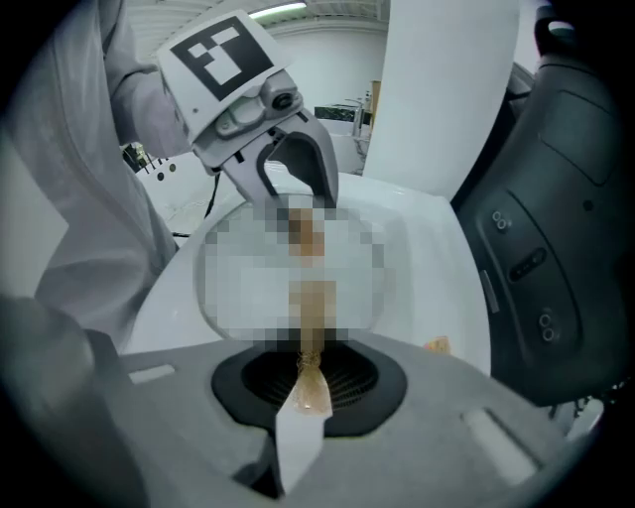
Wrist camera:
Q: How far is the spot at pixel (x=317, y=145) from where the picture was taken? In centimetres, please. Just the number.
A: 13.2
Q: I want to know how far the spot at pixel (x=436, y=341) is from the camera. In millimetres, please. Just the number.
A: 139
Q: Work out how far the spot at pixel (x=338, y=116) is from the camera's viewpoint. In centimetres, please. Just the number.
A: 106.1
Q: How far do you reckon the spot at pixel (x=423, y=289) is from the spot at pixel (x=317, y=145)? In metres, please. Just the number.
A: 0.227
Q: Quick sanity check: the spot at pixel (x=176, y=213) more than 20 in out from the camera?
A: Yes.
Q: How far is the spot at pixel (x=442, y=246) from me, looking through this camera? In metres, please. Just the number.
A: 0.220
